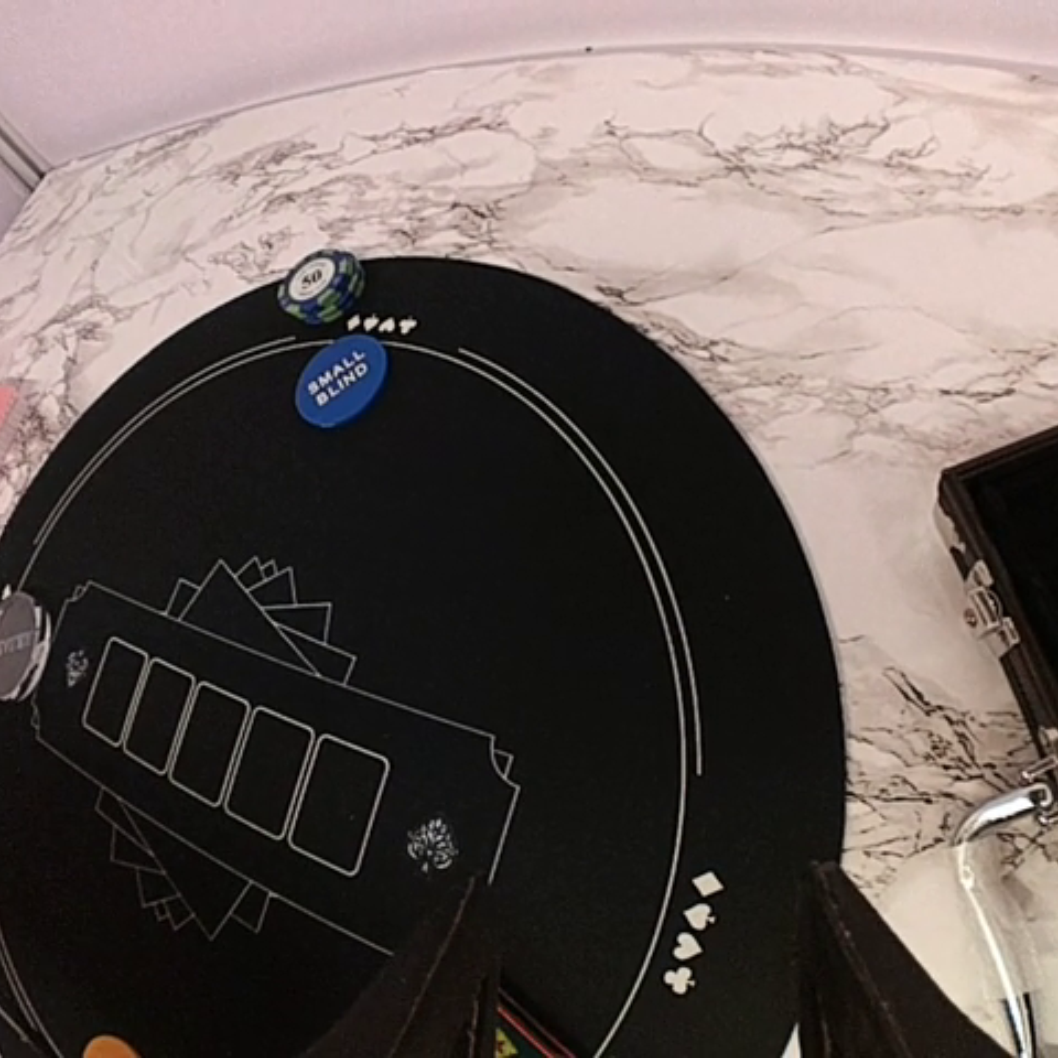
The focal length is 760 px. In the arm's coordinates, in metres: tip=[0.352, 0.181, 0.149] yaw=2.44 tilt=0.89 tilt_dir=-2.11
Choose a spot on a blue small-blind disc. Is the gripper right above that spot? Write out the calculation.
Blue small-blind disc: pixel (344, 375)
Spot straight below the gripper: (729, 873)
Gap right in the picture ≈ -0.161 m
Gap up in the picture ≈ 0.204 m
Picture right, in the arm's axes = (cos(yaw), sin(yaw)) = (cos(2.44), sin(2.44)) = (-0.764, 0.645)
Picture up, in the arm's axes = (-sin(yaw), cos(yaw)) = (-0.645, -0.764)
Move = gap right × picture right + gap up × picture up = -0.161 × (-0.764, 0.645) + 0.204 × (-0.645, -0.764) = (-0.009, -0.260) m
New position = tip + move = (0.352, 0.181) + (-0.009, -0.260) = (0.343, -0.079) m
Distance to move = √((-0.009)² + (-0.260)²) = 0.260 m
Lined up (within 0.02 m)? 0.260 ≥ 0.02, so no
